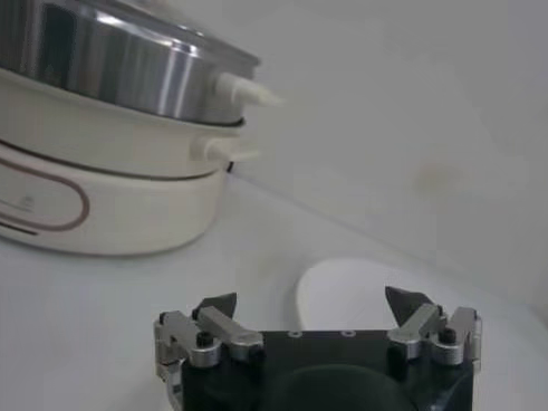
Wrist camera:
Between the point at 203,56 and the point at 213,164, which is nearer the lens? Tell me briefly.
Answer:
The point at 203,56 is closer to the camera.
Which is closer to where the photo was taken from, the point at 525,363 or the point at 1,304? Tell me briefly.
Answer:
It's the point at 1,304.
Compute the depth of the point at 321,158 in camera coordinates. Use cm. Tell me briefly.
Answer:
That's 67.9 cm.
